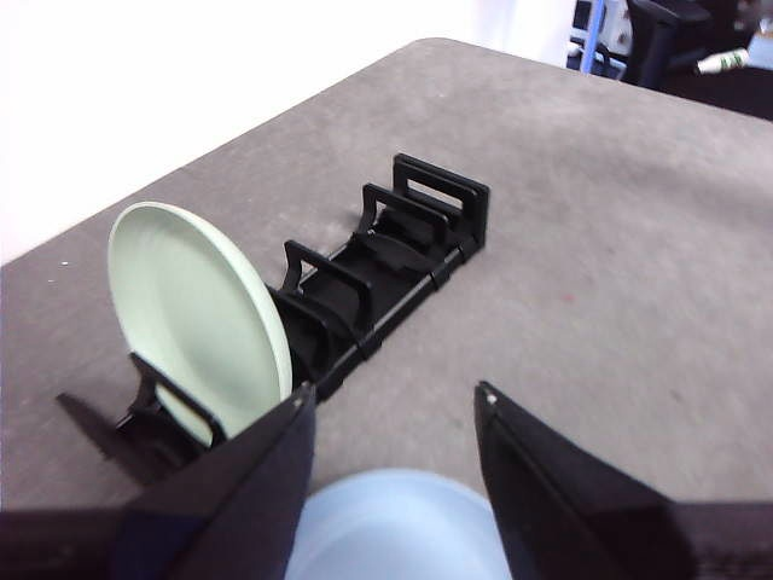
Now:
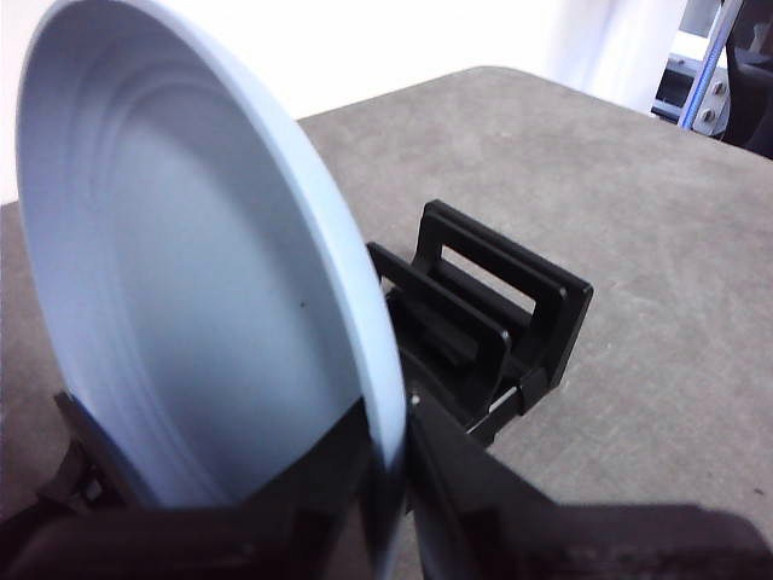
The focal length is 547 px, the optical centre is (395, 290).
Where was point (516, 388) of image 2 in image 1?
[458, 249]
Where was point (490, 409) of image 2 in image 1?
[445, 261]
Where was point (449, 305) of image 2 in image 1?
[415, 208]
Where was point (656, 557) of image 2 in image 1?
on the gripper
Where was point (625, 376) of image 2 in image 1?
[521, 236]
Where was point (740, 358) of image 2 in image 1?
[588, 216]
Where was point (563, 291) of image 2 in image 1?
[475, 193]
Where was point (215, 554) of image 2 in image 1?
on the gripper
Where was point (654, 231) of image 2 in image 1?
[543, 149]
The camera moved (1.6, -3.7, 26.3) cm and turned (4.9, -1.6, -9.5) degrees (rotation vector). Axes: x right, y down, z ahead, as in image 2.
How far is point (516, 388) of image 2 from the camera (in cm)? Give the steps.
Match in image 1: (458, 249)
Lens distortion: small
With the camera's turn undone = (458, 249) rotated by (-4.9, 1.6, 9.5) degrees = (475, 308)
Shift in y = 308 - 388 = -80 px
Pixels from centre = 308 - 290 = 18 px
Depth = (focal length * move down - pixels from centre * move ahead) / shift = (547 * (-3.7) - 18 * 26.3) / (-80) = (-2023.9 - 473.4) / (-80) = -2497.3 / (-80) = 31.2 cm
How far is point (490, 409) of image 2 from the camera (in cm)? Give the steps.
Match in image 1: (445, 261)
Lens distortion: small
With the camera's turn undone = (445, 261) rotated by (-4.9, 1.6, 9.5) degrees = (461, 318)
Shift in y = 318 - 409 = -91 px
Pixels from centre = 318 - 290 = 28 px
Depth = (focal length * move down - pixels from centre * move ahead) / shift = (547 * (-3.7) - 28 * 26.3) / (-91) = (-2023.9 - 736.4) / (-91) = -2760.3 / (-91) = 30.3 cm
